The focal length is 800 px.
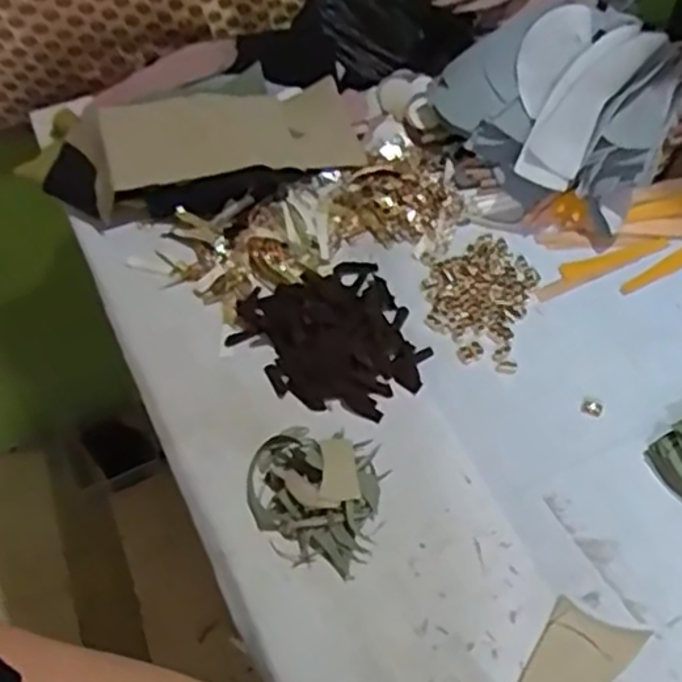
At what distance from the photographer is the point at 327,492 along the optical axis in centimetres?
61.2

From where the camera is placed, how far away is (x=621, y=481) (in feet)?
2.111

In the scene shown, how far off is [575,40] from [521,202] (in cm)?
16.2

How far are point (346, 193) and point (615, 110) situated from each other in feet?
0.894

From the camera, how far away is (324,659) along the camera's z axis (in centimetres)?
57.5

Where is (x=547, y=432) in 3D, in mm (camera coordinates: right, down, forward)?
(180, 80, 675)

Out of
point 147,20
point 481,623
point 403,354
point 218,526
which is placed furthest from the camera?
point 147,20

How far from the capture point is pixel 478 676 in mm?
560

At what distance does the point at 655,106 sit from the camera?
75.0cm

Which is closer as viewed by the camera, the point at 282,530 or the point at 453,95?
the point at 282,530

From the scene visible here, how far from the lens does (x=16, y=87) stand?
39.55 inches

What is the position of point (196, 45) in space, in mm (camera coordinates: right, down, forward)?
(-163, -335, 967)

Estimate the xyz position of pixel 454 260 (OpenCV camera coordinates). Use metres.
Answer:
(0.113, -0.077, 0.786)

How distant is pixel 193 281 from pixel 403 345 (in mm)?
212

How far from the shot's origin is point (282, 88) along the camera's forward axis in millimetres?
912

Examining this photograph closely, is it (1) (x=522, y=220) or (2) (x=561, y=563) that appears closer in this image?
(2) (x=561, y=563)

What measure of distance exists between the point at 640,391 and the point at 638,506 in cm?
11.2

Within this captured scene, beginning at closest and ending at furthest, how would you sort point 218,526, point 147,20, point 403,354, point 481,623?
1. point 481,623
2. point 218,526
3. point 403,354
4. point 147,20

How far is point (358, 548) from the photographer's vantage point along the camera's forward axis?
2.015 feet

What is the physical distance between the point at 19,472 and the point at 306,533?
113.9cm

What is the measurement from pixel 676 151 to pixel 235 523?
1.904 ft

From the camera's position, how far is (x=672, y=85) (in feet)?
2.478

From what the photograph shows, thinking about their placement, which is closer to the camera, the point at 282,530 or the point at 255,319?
the point at 282,530
